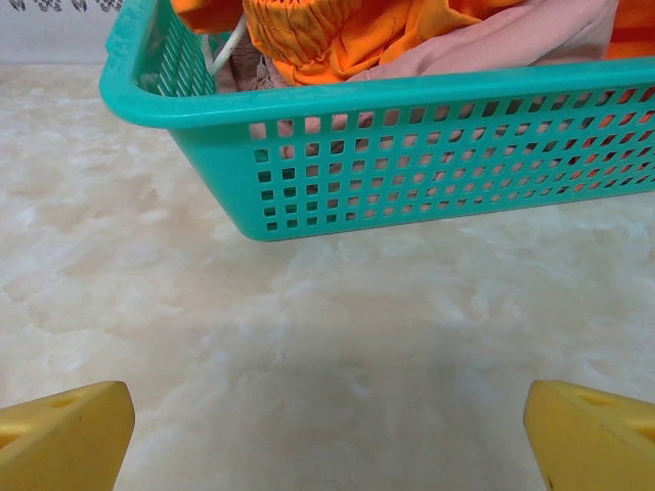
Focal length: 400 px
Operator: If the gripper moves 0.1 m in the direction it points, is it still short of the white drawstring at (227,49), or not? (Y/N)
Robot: Y
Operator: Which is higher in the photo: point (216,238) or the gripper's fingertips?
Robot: Point (216,238)
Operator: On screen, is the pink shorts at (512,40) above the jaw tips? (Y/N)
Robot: Y
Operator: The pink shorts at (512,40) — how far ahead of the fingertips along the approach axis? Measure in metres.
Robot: 0.104 m
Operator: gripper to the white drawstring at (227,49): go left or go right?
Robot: Left
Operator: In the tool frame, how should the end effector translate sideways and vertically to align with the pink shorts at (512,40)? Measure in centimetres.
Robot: 7.1 cm to the right / 7.8 cm up
